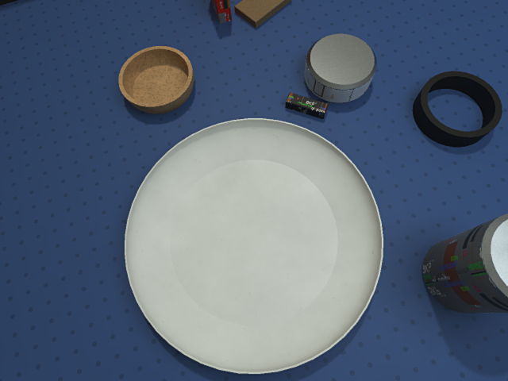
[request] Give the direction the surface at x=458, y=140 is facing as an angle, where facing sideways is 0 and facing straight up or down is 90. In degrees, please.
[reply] 2°
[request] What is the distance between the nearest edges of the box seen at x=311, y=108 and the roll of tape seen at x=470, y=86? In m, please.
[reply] 0.106 m
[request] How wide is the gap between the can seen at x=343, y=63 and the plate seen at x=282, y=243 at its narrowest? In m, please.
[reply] 0.064 m
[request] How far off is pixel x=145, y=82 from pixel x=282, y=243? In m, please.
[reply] 0.278 m
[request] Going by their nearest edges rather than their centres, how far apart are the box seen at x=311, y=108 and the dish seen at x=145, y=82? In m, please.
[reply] 0.120 m
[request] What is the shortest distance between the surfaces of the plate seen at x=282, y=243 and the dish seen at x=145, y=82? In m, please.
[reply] 0.059 m
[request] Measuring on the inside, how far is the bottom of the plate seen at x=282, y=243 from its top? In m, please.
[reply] 0.029 m
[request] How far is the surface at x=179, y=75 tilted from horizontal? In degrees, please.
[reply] 0°
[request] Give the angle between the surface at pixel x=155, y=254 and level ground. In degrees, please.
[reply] 26°
